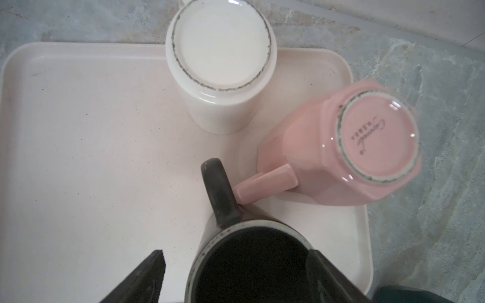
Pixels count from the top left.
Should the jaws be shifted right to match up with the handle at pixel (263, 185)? Yes
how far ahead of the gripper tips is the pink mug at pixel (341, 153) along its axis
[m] ~0.017 metres
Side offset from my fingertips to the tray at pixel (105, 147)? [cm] Left: 14.9 centimetres
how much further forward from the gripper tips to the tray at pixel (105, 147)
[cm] ~11.5 centimetres
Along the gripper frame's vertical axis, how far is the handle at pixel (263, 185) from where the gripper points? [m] Up: 0.021 metres
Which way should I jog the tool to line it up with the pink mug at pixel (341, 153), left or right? Right
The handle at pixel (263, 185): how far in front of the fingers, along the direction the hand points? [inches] ~1.4 inches
